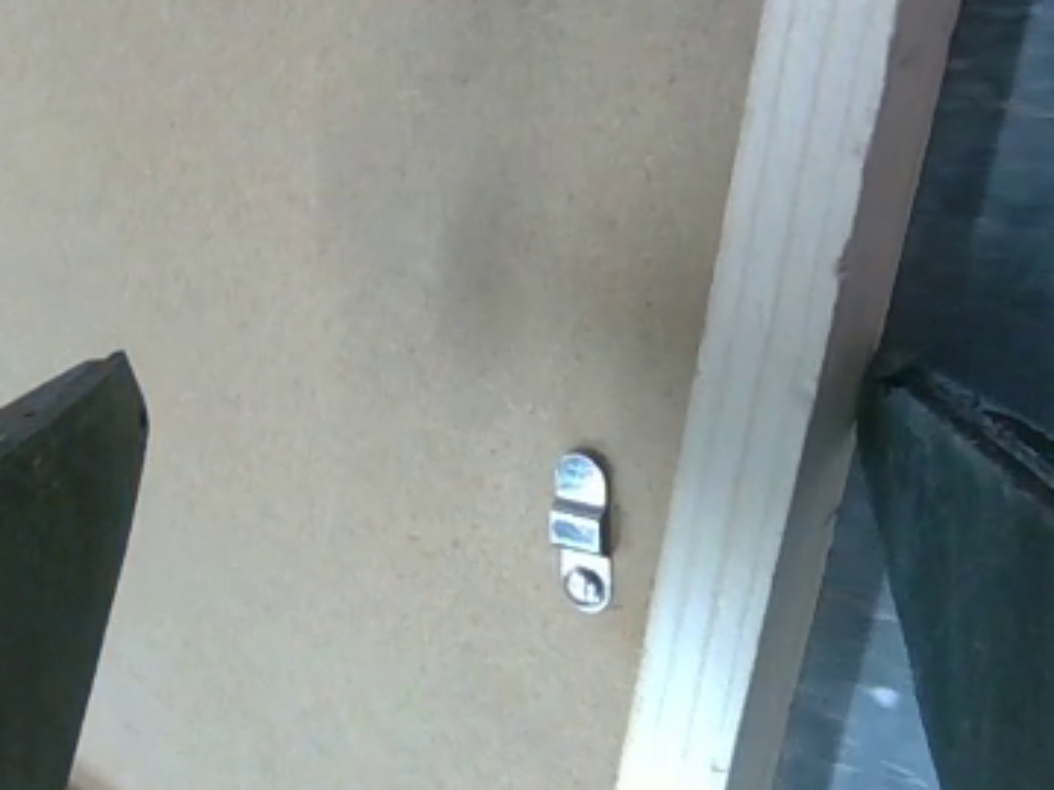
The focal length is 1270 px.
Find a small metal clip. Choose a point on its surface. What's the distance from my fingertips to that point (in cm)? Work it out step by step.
Where the fingertips would meet: pixel (496, 385), depth: about 15.0 cm
Small metal clip: pixel (582, 486), depth: about 17.6 cm
Forward = object depth - fingertip depth = 17.6 - 15.0 = 2.6 cm
Right of the fingertips: about 1.2 cm
Down from the fingertips: about 1.7 cm
Total distance = sqrt(forward^2 + right^2 + down^2) = sqrt(2.6^2 + 1.2^2 + 1.7^2) = 3.3 cm
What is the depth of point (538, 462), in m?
0.180
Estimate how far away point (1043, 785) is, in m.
0.100
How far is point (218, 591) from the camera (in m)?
0.226
